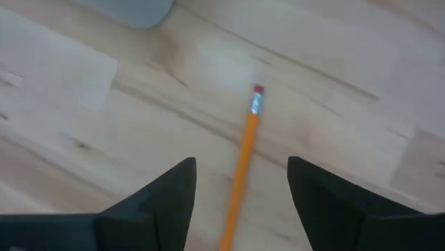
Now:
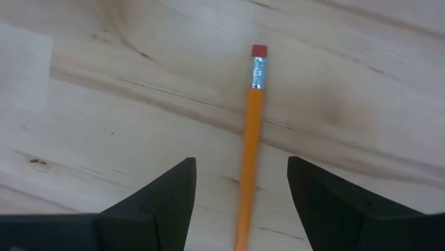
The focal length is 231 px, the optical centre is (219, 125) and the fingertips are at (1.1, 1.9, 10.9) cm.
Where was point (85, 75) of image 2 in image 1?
[136, 89]
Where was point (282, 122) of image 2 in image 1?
[269, 140]
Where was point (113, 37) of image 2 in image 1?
[161, 67]
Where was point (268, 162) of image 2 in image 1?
[256, 168]
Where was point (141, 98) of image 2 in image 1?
[173, 111]
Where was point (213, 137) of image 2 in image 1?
[218, 144]
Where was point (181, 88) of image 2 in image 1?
[201, 107]
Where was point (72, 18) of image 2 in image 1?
[136, 50]
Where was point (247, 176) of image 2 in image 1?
[239, 177]
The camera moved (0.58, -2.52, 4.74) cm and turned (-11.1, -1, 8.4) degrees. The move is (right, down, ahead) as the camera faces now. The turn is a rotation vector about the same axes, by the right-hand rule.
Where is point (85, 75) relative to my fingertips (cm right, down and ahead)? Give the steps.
Match in image 1: (136, 89)
Lens distortion: small
With the camera's turn undone = (136, 89) rotated by (11.1, 1, -8.4) degrees = (129, 55)
Shift in x = 129 - 85 = 44 px
Pixels from centre = 129 - 219 = -90 px
Depth = (focal length × move right - pixels from centre × move ahead) / shift = (231 × 0.58 - (-90) × 4.74) / 44 = (133.98 - (-426.6)) / 44 = 560.58 / 44 = 12.7 cm
Right of the camera = (x - centre x) × depth / focal length = (85 - 219) × 12.7 / 231 = -7.4 cm
Down from the camera = (y - centre y) × depth / focal length = (75 - 125) × 12.7 / 231 = -2.7 cm
Offset = (right, down, depth) - fingertips = (-7.4, -2.7, 12.7) - (1.1, 1.9, 10.9) = (-8.5, -4.6, 1.8) cm
Would the fingertips close on that exact spot? no
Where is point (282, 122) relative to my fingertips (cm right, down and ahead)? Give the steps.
Match in image 1: (269, 140)
Lens distortion: small
With the camera's turn undone = (269, 140) rotated by (11.1, 1, -8.4) degrees = (272, 87)
Shift in y = 87 - 122 = -35 px
Pixels from centre = 87 - 125 = -38 px
Depth = (focal length × move down - pixels from centre × move ahead) / shift = (231 × (-2.52) - (-38) × 4.74) / (-35) = (-582.12 - (-180.12)) / (-35) = -402 / (-35) = 11.5 cm
Right of the camera = (x - centre x) × depth / focal length = (282 - 219) × 11.5 / 231 = 3.1 cm
Down from the camera = (y - centre y) × depth / focal length = (122 - 125) × 11.5 / 231 = -0.1 cm
Offset = (right, down, depth) - fingertips = (3.1, -0.1, 11.5) - (1.1, 1.9, 10.9) = (2.0, -2.0, 0.6) cm
Would the fingertips close on that exact spot? maybe
